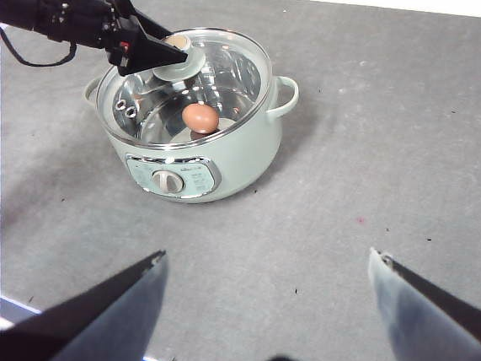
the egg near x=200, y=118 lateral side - Left
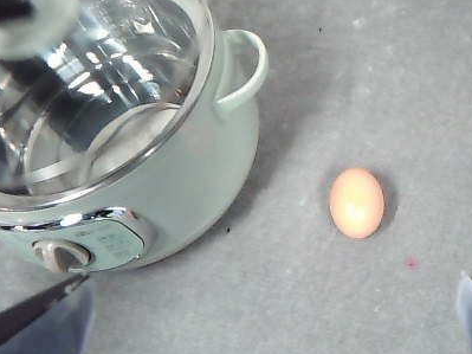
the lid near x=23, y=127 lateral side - Left
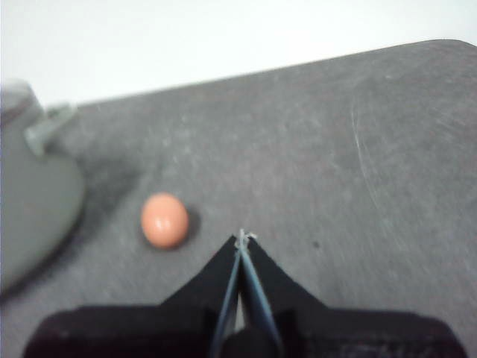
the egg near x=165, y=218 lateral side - Left
